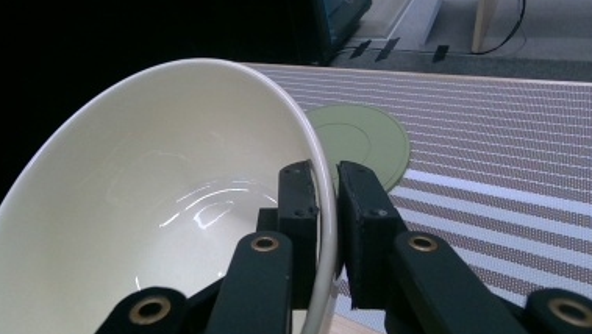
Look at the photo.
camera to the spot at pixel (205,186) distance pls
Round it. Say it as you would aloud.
Seven inches
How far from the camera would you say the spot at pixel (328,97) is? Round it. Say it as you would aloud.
Seventeen inches
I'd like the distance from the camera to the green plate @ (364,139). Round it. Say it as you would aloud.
Fourteen inches
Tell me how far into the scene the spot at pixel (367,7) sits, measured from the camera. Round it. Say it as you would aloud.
Seventy-seven inches
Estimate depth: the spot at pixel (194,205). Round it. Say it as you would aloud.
Seven inches
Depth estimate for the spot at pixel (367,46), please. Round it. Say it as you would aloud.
Seventy inches
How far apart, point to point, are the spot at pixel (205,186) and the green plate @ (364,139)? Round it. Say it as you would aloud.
Nine inches
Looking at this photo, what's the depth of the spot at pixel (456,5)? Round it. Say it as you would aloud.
Seventy-one inches
